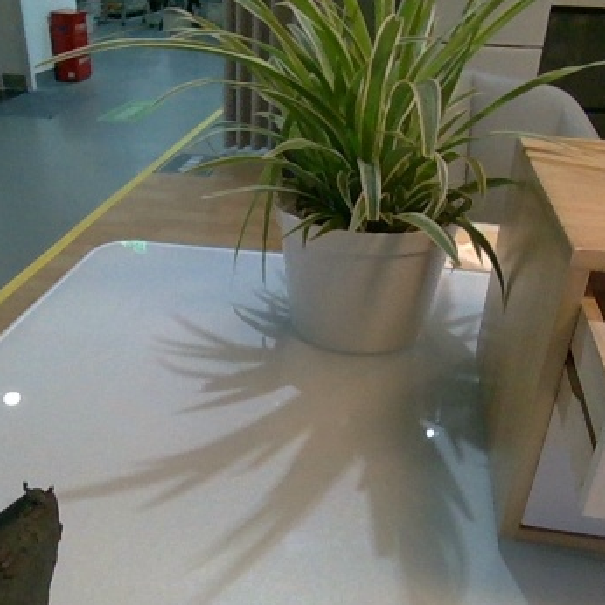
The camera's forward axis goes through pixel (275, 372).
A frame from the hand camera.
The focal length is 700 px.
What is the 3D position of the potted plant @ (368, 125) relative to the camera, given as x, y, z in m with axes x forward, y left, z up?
[0.560, -0.074, 0.199]
